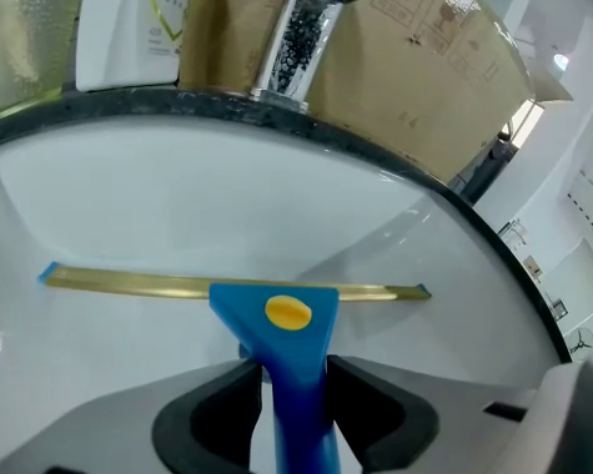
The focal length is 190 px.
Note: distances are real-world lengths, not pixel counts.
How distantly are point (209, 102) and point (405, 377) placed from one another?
0.504 feet

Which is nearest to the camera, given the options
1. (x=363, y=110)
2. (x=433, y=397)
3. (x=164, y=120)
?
(x=433, y=397)

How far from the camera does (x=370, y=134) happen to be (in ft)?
0.800

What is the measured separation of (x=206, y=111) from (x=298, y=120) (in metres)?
0.052

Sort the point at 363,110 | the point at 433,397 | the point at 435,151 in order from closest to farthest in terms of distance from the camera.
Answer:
the point at 433,397 → the point at 363,110 → the point at 435,151

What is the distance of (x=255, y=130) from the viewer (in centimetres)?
10.2

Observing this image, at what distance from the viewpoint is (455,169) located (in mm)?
335

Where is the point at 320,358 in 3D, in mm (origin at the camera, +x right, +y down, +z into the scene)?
(12, 59, 79)

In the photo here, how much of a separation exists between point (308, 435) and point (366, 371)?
0.136 feet

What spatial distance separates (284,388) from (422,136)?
363 mm

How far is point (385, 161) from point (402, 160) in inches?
0.89

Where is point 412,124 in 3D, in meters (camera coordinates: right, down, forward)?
(0.167, -0.170, 0.238)

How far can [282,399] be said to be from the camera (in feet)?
0.221

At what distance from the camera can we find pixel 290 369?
0.073 metres

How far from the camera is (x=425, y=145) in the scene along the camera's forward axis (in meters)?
0.273

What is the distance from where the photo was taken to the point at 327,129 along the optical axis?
0.118 m

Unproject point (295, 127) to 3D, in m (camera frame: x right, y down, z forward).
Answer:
(0.000, -0.067, 0.110)

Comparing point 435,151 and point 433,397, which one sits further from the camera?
point 435,151

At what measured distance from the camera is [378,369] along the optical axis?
0.214ft

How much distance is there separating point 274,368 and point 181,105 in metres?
0.138

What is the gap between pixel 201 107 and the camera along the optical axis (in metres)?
0.083

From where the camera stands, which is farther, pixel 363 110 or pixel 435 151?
pixel 435 151
